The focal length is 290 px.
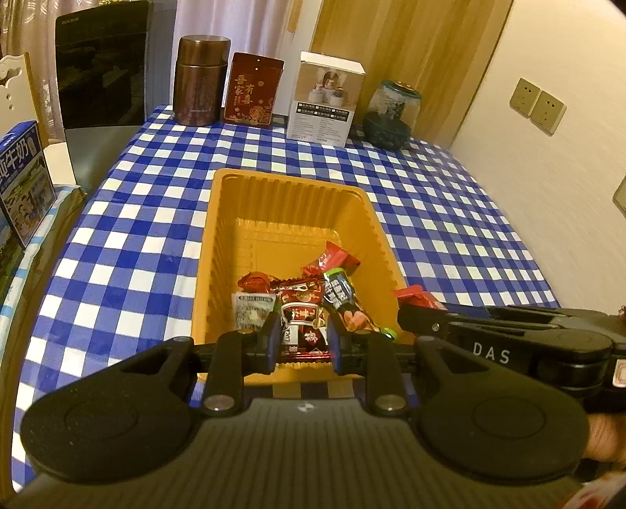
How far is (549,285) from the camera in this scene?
463 mm

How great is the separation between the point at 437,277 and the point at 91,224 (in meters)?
0.50

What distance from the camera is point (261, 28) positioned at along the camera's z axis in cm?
111.1

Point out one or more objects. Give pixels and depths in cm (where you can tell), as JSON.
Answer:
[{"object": "brown canister", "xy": [202, 80], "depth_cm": 49.4}, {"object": "wall", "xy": [548, 176], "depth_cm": 47.0}, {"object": "white box", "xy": [325, 102], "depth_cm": 54.2}, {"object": "red tin", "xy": [254, 90], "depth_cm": 54.0}, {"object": "yellow plastic tray", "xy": [288, 204], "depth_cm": 39.8}, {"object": "dark glass jar", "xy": [391, 114]}]

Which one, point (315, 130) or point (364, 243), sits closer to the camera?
point (364, 243)

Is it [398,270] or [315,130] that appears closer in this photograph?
[398,270]

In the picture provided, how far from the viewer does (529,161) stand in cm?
52.0

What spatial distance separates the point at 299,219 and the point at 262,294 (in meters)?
0.15

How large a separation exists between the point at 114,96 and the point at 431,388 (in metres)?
0.91

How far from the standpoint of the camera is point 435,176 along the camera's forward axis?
2.112 feet

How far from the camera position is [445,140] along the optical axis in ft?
2.60

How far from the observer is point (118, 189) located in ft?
1.24

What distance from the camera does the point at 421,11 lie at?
0.49 metres

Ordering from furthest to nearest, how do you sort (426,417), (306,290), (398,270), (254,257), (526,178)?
(526,178), (254,257), (398,270), (306,290), (426,417)

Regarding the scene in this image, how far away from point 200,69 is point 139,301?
0.46 m

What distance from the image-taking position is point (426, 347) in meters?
0.09

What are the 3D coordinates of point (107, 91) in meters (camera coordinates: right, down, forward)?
(-0.549, -0.437, 0.585)

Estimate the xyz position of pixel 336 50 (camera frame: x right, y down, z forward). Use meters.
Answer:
(0.075, -0.468, 0.571)
